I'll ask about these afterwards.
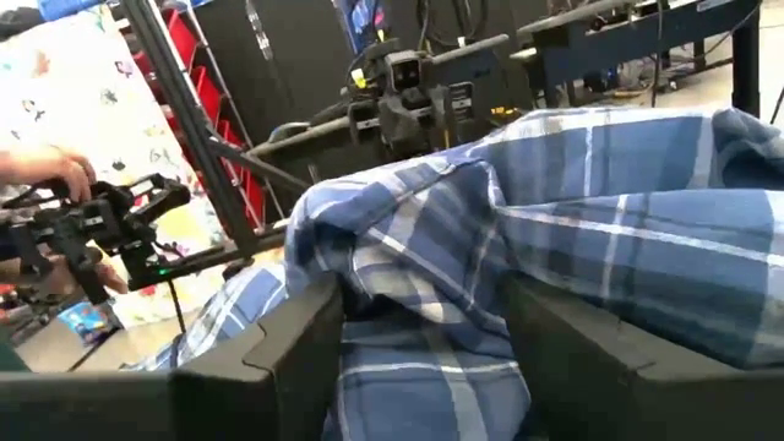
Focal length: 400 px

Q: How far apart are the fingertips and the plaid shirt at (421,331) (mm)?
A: approximately 12 mm
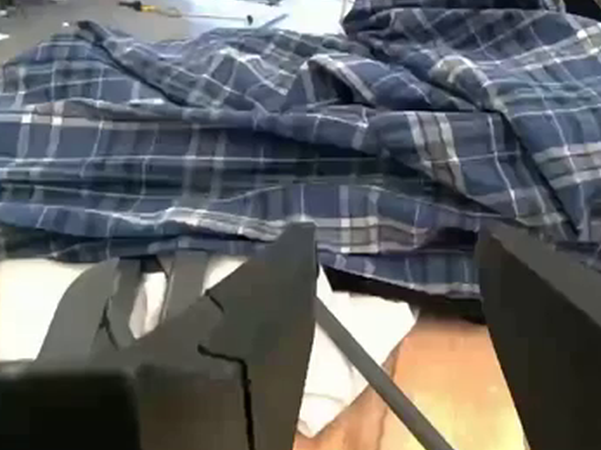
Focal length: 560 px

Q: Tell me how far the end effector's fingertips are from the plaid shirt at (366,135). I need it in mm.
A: approximately 278 mm
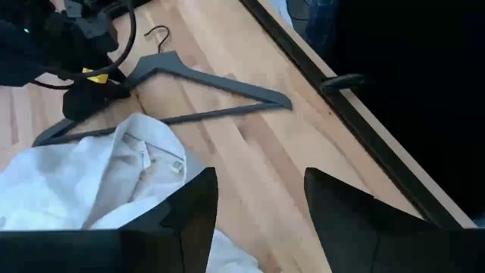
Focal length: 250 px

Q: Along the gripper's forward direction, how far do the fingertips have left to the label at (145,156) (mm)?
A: approximately 237 mm
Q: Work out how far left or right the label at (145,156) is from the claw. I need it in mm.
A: left: 153 mm
